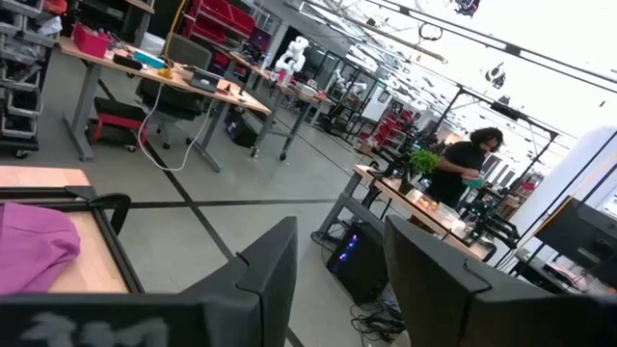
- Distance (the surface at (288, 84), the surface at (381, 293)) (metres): 2.7
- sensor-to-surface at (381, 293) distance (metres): 2.5
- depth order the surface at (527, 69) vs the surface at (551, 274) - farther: surface at (527, 69)
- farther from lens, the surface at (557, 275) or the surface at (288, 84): surface at (288, 84)
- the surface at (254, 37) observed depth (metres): 5.0
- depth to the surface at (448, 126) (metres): 4.6
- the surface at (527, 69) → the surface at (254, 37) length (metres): 4.0
